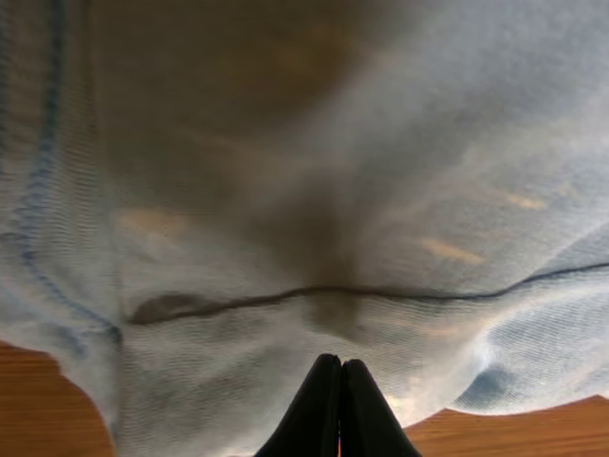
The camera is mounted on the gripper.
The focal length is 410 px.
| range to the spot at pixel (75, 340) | 0.11 m. |
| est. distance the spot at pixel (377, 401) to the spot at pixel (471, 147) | 0.05 m. |
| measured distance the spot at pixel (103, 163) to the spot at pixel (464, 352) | 0.09 m. |
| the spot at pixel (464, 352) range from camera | 0.10 m. |
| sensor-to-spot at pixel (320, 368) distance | 0.08 m. |
